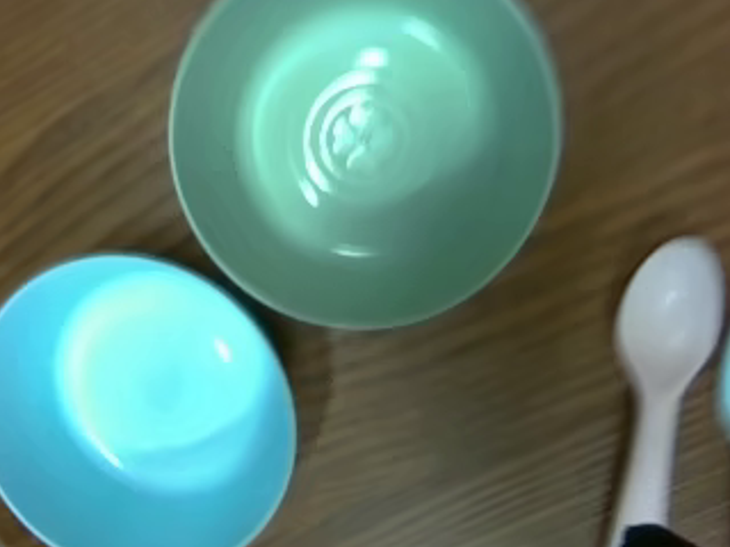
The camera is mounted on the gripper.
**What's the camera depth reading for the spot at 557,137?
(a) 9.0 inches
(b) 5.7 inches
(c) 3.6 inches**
(a)

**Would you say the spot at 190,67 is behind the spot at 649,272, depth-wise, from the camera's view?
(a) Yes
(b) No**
(b)

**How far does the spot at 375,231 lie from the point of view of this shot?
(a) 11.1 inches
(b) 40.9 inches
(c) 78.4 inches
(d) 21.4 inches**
(a)

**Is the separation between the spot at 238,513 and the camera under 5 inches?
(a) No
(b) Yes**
(a)

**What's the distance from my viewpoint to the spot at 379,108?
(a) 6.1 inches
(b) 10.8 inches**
(b)

